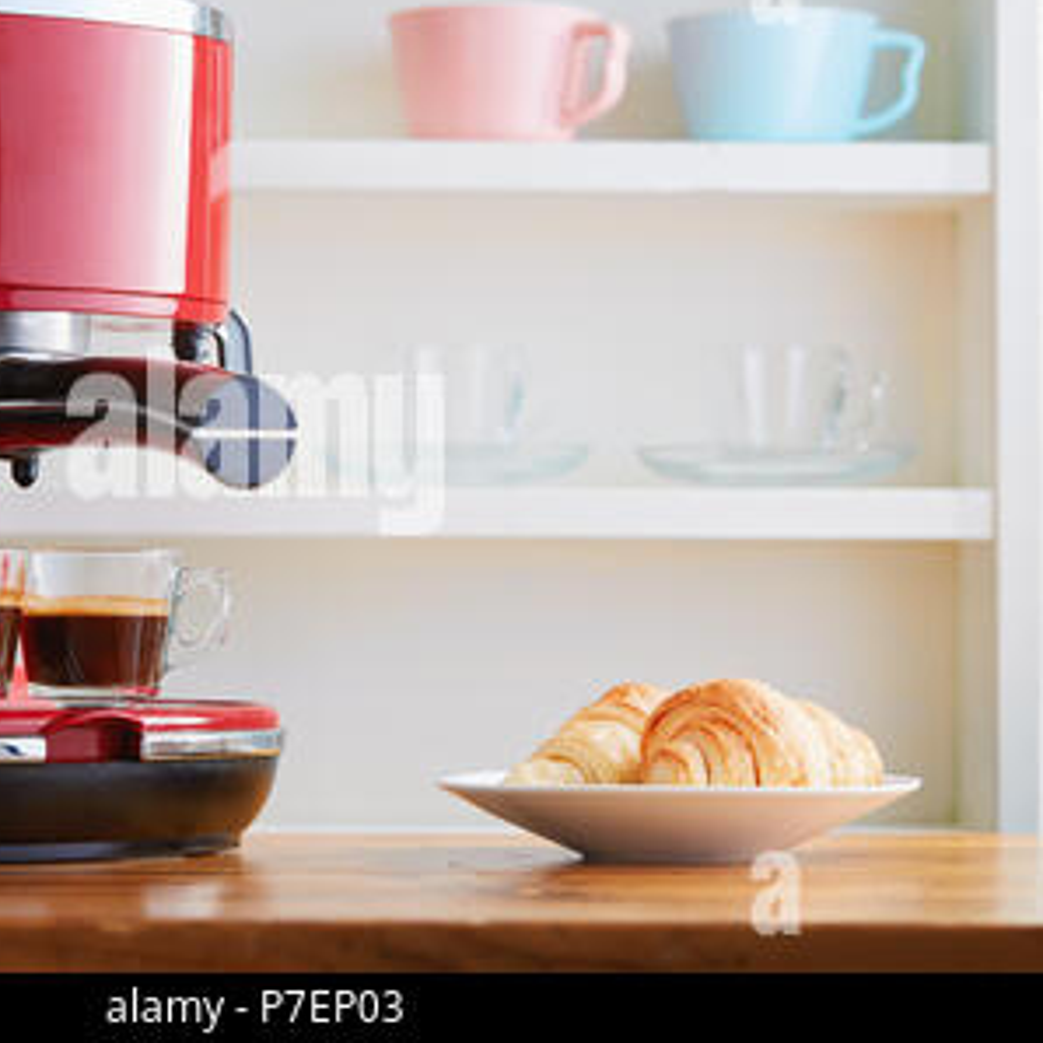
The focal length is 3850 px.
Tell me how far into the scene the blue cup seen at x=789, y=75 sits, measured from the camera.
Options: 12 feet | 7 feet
7 feet

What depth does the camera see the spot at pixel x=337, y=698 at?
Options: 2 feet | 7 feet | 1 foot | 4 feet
7 feet

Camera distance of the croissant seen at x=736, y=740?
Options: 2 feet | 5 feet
5 feet

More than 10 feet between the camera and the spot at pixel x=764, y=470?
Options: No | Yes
No

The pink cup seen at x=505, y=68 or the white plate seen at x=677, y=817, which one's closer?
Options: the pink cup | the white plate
the white plate

